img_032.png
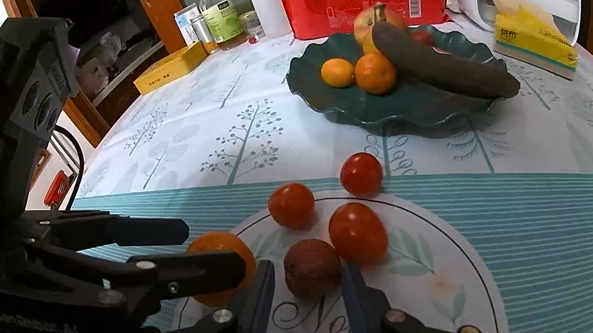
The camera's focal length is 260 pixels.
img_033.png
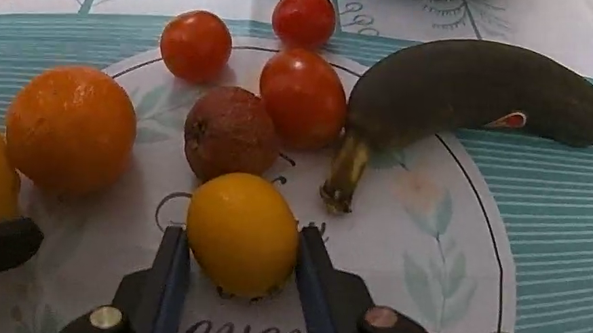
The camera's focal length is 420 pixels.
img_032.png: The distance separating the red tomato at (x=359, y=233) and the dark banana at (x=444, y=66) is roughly 6in.
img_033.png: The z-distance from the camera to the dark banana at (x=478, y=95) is 6in.
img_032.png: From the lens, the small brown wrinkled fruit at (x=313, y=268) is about 5in away.
